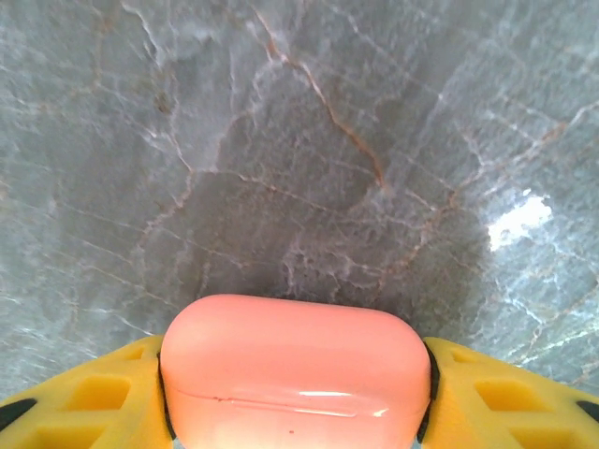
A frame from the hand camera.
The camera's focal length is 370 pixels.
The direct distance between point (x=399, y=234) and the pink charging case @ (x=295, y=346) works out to 3.5 centimetres.
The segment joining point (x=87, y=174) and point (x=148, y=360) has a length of 4.7 centimetres.
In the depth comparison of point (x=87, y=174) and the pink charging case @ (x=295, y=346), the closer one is the pink charging case @ (x=295, y=346).
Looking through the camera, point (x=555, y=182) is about 7.5 centimetres away.
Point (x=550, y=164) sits 7.4 centimetres from the camera.
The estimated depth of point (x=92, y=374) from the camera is 7.0 centimetres.
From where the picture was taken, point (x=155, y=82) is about 7.7 centimetres away.
